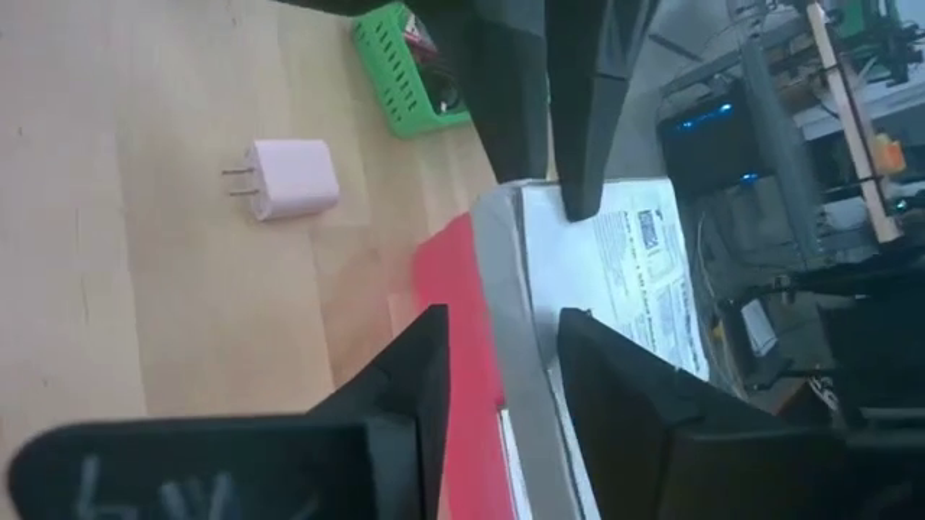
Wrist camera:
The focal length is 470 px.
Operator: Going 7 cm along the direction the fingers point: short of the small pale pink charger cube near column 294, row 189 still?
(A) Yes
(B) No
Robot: A
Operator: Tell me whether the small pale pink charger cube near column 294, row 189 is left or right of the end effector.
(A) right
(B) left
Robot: B
